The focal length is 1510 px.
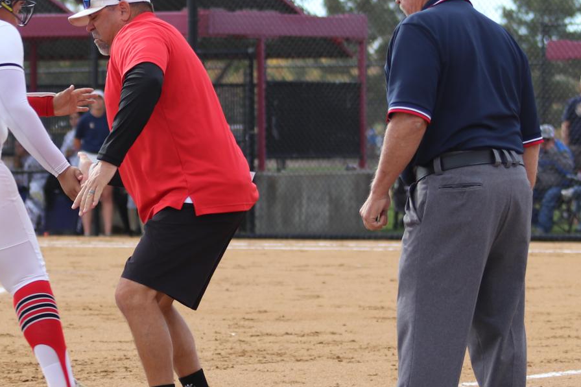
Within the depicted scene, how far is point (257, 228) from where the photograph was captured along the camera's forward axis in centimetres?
1991

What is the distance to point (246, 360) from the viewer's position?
8692mm

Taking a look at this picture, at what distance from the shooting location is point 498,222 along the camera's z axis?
5.16 m

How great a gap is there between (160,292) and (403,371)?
1.13 meters

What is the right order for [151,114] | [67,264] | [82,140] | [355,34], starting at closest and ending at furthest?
[151,114]
[67,264]
[82,140]
[355,34]

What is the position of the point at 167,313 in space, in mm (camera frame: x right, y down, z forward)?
(-493, 482, 6075)

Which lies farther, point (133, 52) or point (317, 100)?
point (317, 100)

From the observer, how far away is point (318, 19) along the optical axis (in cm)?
2260

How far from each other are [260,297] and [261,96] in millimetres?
9368

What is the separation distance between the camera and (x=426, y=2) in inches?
208

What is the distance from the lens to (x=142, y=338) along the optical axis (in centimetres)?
582

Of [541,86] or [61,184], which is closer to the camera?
[61,184]

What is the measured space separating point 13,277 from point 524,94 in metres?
2.32

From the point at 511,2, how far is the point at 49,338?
1621cm

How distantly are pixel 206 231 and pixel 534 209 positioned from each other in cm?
1416

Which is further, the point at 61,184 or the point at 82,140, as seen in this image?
the point at 82,140

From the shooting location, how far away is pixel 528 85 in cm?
545

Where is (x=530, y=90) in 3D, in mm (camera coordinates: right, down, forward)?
(844, -365, 5440)

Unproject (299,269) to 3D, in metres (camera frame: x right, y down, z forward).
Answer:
(0.09, 0.75, 14.94)

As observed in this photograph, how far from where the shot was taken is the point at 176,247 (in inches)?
229

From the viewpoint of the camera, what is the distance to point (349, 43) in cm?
2533

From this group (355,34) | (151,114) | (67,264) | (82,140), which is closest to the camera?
(151,114)

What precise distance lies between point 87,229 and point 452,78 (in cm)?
1504
